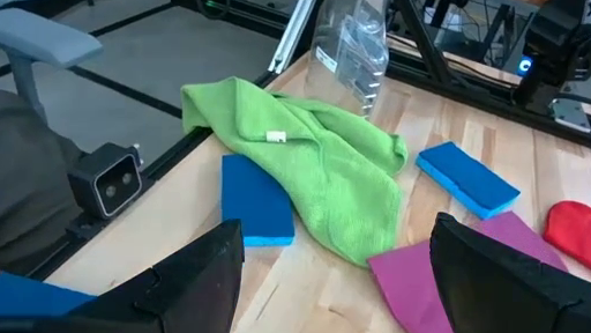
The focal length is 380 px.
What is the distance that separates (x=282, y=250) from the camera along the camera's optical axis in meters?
0.329

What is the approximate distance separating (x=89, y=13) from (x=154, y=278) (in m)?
2.892

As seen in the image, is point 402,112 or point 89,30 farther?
point 89,30

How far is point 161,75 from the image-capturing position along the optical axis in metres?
2.039

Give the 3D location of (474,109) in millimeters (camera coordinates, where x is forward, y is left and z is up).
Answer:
(572, -276, 88)

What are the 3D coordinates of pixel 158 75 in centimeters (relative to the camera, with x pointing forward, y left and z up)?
(203.5, 72.7, 48.2)

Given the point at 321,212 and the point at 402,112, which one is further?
the point at 402,112

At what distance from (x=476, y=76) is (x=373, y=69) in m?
0.302

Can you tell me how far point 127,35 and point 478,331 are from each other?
2606 millimetres

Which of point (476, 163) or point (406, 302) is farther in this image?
point (476, 163)

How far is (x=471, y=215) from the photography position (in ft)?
1.290

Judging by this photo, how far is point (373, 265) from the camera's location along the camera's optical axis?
32.0 cm

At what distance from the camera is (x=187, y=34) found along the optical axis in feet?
8.027

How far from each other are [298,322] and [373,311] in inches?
2.44

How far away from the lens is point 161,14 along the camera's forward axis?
2.611m

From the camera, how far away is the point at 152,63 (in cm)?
211.8

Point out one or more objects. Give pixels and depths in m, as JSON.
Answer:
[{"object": "green cloth", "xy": [309, 167], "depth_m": 0.384}]

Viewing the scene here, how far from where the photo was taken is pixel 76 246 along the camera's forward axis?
0.302 m
